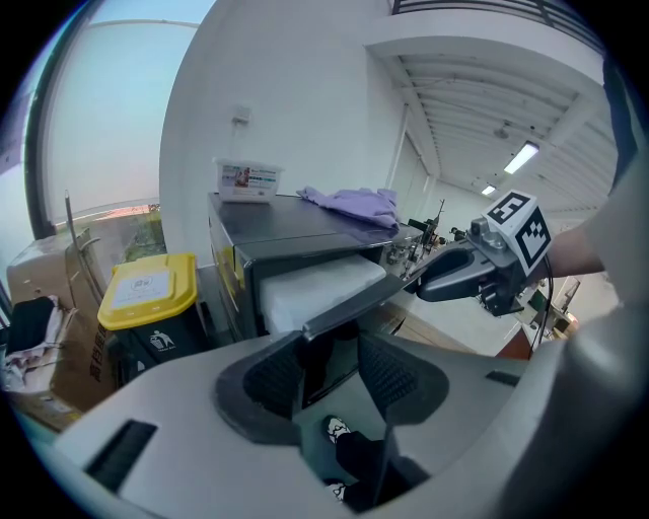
Prompt: Camera-wise, the surface at [204, 350] or the surface at [232, 268], which is closer? Return JSON.
Response: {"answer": "surface at [232, 268]"}

Prompt: Say how far the surface at [204, 350] is from the surface at [267, 272]. Answer in millimetres. Return JSON.
Response: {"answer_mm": 746}

Prompt: Looking at this photo, what's the depth of the surface at [267, 272]? Answer in millimetres. Return JSON.
Response: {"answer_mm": 137}

Prompt: Verify: the surface at [321, 179] has smaller depth from the camera than the surface at [267, 194]. Return JSON.
Response: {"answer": false}

Prompt: Does the camera see the surface at [316, 177] at a greater distance than the surface at [380, 233]? Return JSON.
Response: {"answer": true}

